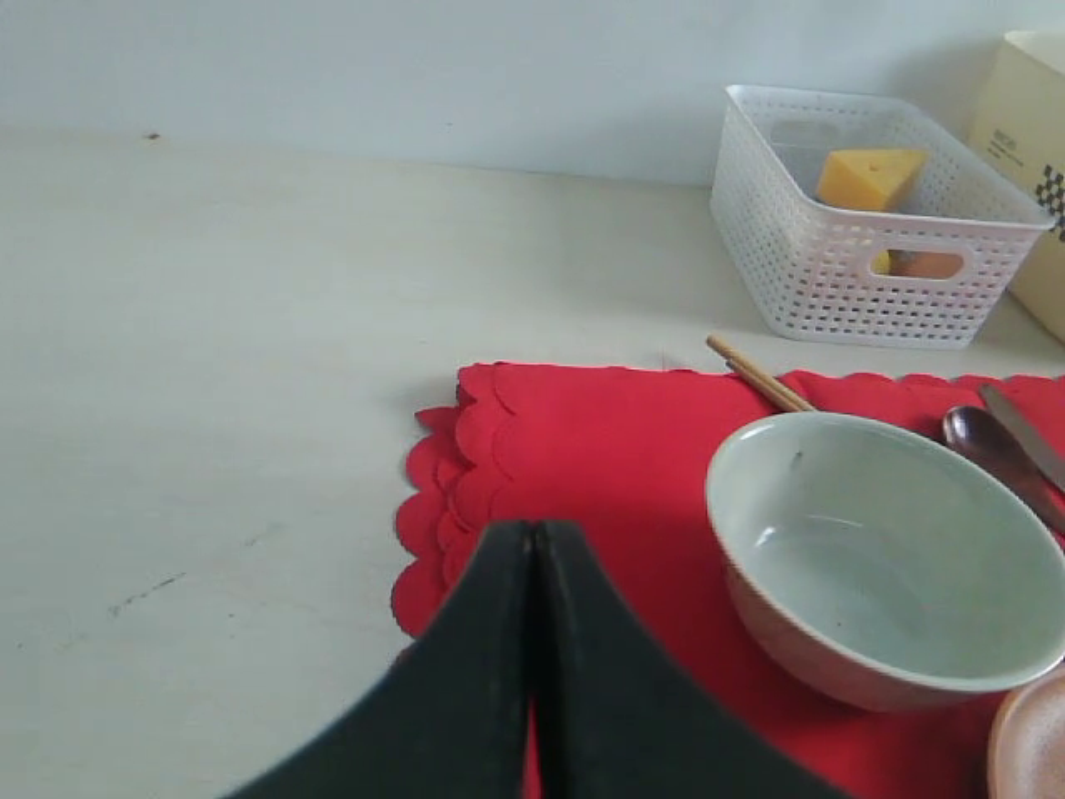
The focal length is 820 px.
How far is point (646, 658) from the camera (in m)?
0.081
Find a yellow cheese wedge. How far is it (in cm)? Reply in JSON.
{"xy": [859, 178], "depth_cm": 51.3}
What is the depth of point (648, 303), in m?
0.519
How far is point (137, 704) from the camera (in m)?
0.274
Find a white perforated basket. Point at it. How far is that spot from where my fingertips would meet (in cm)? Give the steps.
Where the fingertips would meet: pixel (540, 581), depth: about 12.0 cm
White perforated basket: pixel (804, 253), depth: about 46.4 cm
Ahead = object depth - fingertip depth = 46.4 - 12.0 = 34.4 cm
Right of the fingertips: about 15.4 cm
Down from the fingertips: about -9.3 cm
Distance = sqrt(ahead^2 + right^2 + down^2) = sqrt(34.4^2 + 15.4^2 + (-9.3)^2) = 38.8 cm
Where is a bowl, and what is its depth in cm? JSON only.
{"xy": [892, 575], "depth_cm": 34.5}
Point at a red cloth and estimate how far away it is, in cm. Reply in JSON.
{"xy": [596, 448], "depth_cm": 38.8}
